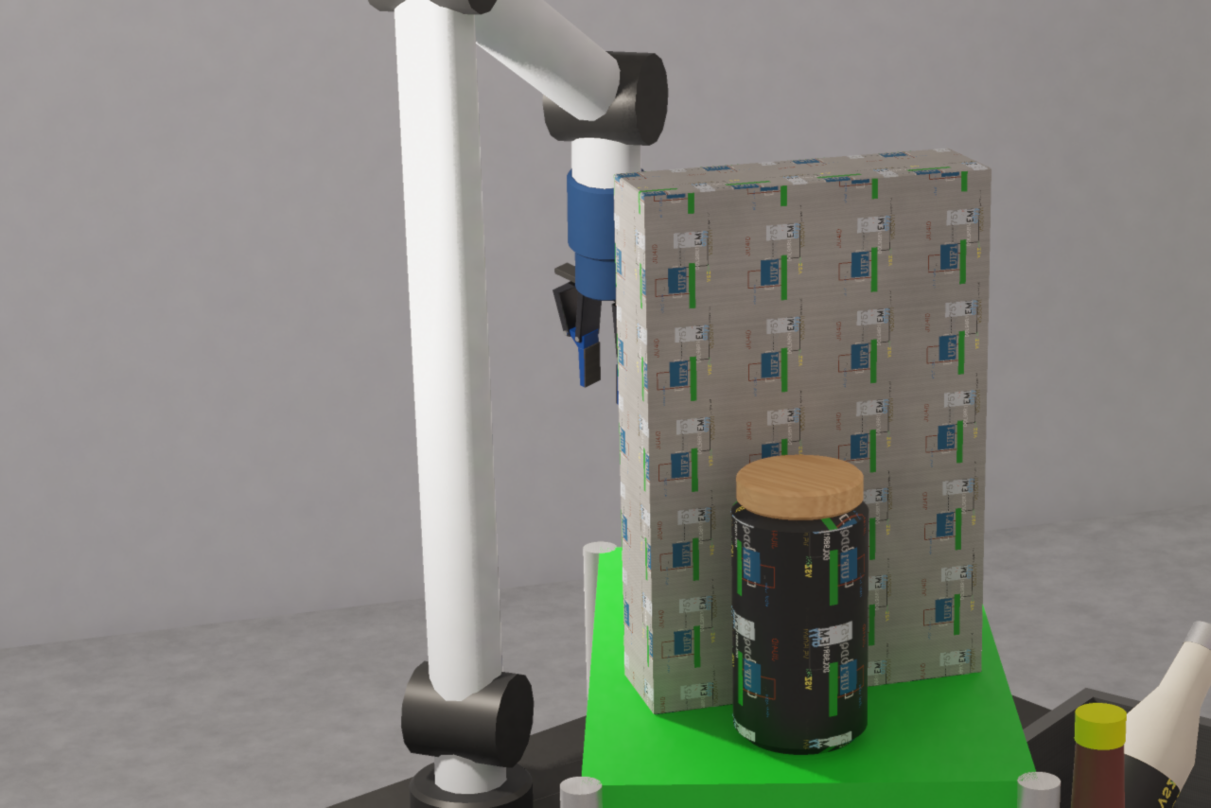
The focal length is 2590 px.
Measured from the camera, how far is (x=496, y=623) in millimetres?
2045

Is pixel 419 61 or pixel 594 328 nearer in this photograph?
pixel 419 61

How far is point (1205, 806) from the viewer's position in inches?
77.71

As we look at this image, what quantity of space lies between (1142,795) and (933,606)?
0.42m

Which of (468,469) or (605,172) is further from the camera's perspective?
(605,172)

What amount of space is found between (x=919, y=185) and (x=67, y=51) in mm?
2902

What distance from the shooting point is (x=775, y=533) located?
131.3cm

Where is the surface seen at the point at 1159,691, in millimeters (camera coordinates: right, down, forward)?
(389, 202, 1818)

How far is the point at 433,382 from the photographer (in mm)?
1971

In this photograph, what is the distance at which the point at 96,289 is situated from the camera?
13.652ft

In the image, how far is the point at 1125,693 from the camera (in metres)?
3.99

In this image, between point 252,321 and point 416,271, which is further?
point 252,321

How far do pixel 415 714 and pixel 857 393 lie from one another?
773mm

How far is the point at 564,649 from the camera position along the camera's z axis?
422.1 centimetres

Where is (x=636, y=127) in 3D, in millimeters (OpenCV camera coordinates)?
(25, -226, 2118)

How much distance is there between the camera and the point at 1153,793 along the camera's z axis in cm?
177.8

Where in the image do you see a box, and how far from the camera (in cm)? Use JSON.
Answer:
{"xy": [802, 364], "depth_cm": 137.1}

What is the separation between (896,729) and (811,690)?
2.80 inches
